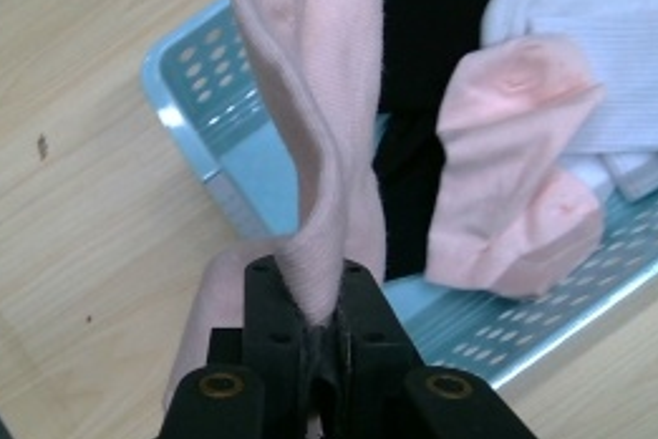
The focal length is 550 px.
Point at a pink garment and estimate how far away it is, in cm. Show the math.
Pixel: (515, 228)
Opposite edges: (510, 296), (530, 40)
Size in pixels = sqrt((530 - 510)^2 + (296 - 40)^2) = 257 px
Actual size ≈ 12.9 cm
Distance = focal length * actual size / size in pixels = 550 * 12.9 / 257 = 27.6 cm
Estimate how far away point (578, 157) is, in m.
0.30
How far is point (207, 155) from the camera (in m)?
0.24
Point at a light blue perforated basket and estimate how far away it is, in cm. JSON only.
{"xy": [487, 334], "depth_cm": 28.0}
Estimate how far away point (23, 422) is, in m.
0.32
